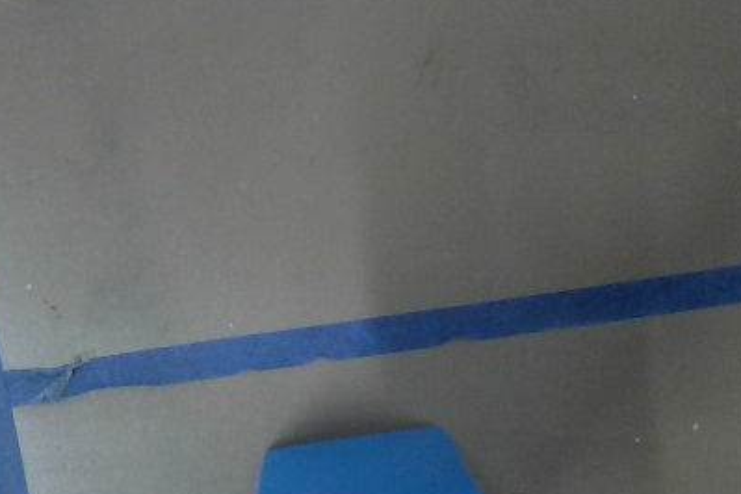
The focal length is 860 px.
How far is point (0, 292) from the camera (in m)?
0.220
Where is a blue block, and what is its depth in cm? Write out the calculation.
Pixel: (400, 472)
Opposite edges: (263, 471), (469, 473)
Apparent size = sqrt((469 - 263)^2 + (473 - 471)^2) = 206 px
Actual size ≈ 5.0 cm
Depth = focal length * actual size / apparent size = 860 * 5.0 / 206 = 20.9 cm
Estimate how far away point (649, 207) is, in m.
0.216
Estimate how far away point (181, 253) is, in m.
0.218
